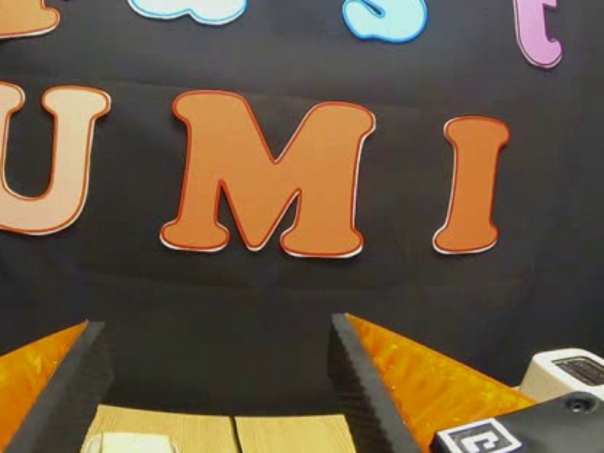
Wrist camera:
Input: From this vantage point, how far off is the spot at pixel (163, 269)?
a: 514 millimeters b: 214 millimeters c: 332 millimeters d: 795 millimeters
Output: d
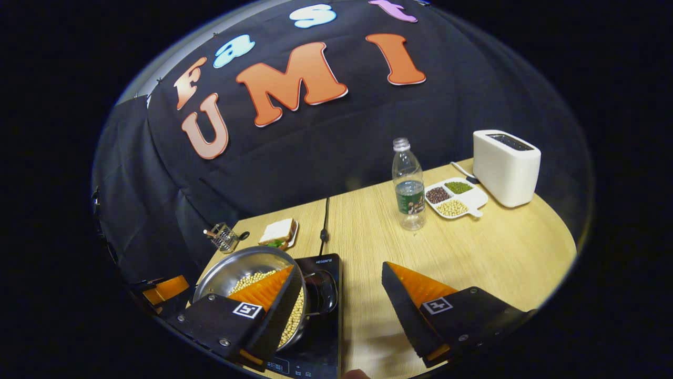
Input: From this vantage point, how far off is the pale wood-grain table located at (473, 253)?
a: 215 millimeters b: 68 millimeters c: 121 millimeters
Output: a
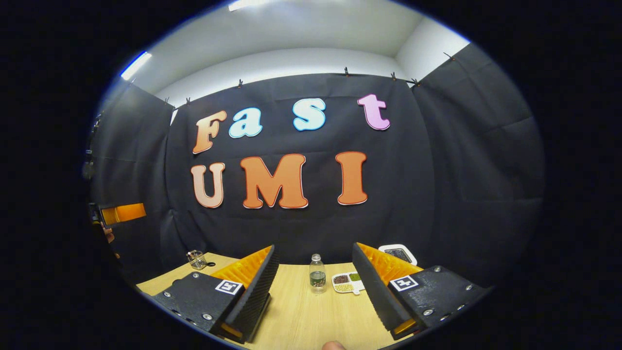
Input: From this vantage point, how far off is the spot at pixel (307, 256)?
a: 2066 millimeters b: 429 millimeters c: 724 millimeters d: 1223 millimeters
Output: c
